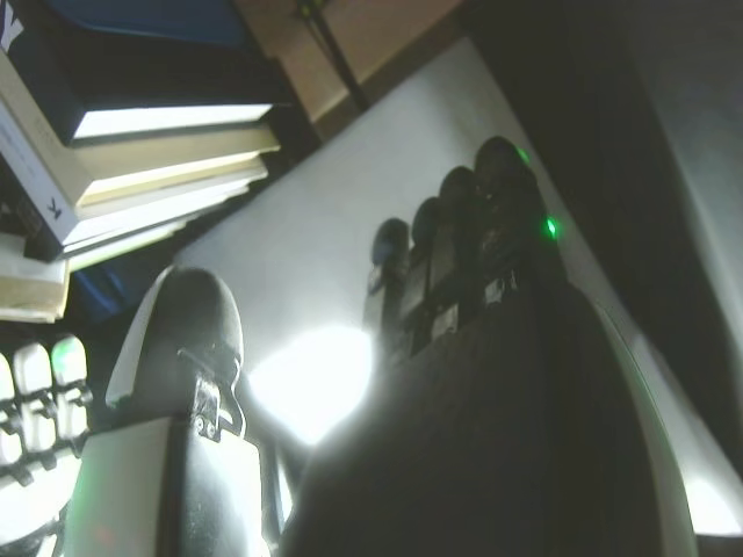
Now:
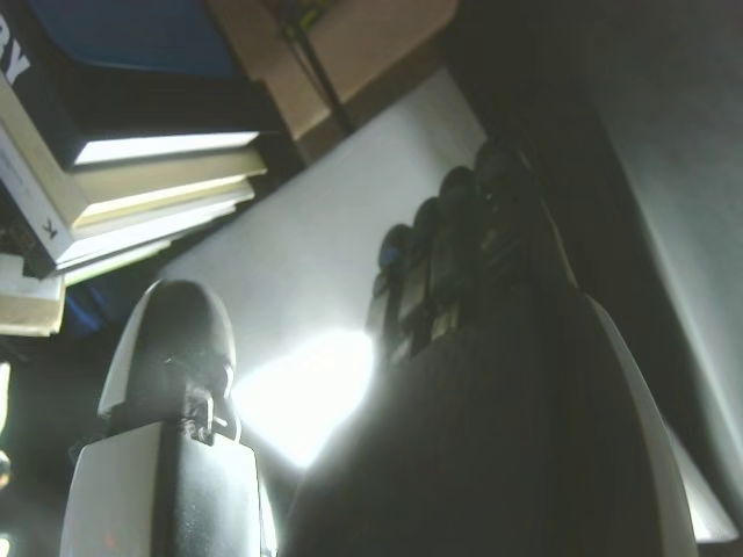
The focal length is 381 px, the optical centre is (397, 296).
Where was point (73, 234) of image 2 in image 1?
[78, 214]
